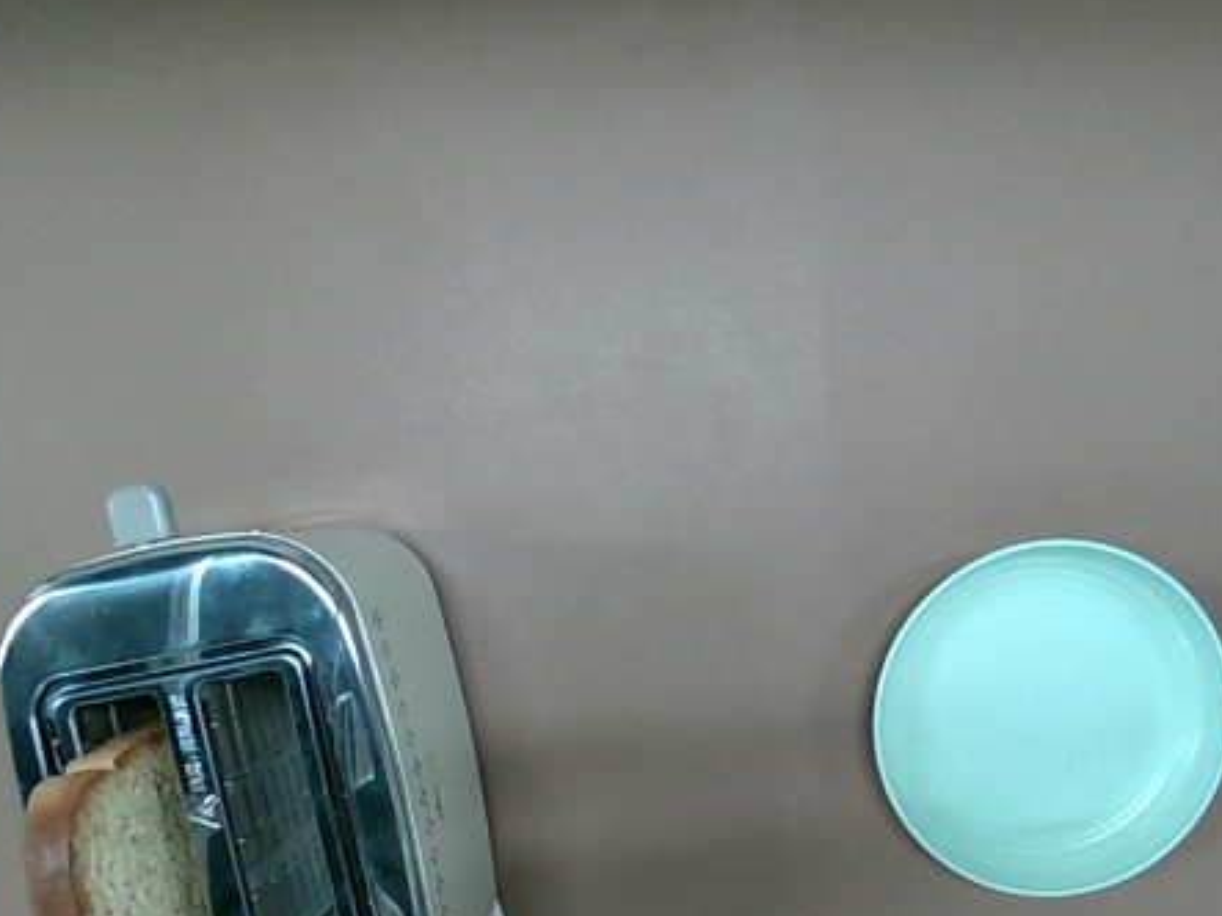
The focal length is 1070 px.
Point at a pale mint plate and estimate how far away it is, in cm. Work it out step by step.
Position in the image: (1052, 713)
Endpoints: (1053, 542), (1053, 895)
Size in pixels = 895 - 542 = 353 px
Actual size: about 19.8 cm
Distance from the camera = focal length * actual size / size in pixels = 1070 * 19.8 / 353 = 60.0 cm
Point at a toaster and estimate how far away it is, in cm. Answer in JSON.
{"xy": [285, 652], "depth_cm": 42.3}
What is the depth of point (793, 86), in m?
0.57
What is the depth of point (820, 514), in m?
0.60
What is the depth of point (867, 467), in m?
0.59
